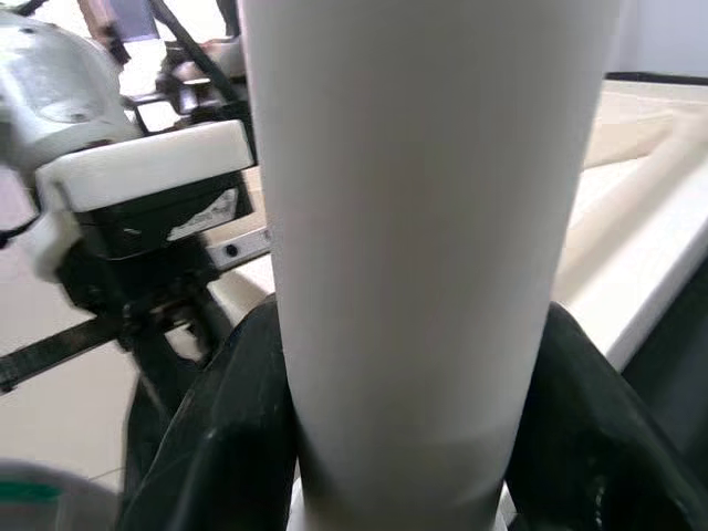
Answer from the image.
the surface at [526, 462] further from lens than the surface at [37, 83]
A) Yes B) No
B
How far is the surface at [569, 337] from where the picture was taken?
A) 23 centimetres B) 45 centimetres C) 6 centimetres D) 12 centimetres
C
How far away does the surface at [292, 413] sit from the point where this was shot?
A) 6 centimetres B) 3 centimetres
A
Work out how far the surface at [144, 208] is from the camera's viewpoint.
A) 6 centimetres B) 12 centimetres
B
